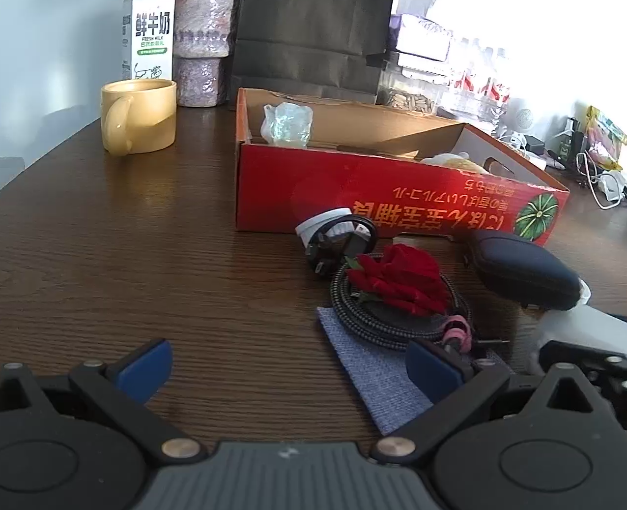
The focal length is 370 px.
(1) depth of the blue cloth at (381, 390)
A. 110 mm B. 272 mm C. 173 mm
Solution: C
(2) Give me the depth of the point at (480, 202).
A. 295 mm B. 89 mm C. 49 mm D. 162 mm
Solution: A
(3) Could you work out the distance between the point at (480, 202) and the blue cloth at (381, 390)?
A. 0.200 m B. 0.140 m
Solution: A
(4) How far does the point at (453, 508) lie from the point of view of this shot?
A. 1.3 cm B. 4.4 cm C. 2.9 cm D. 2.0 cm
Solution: B
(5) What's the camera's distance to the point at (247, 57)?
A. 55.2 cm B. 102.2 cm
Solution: A
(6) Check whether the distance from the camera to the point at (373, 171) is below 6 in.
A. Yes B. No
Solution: B
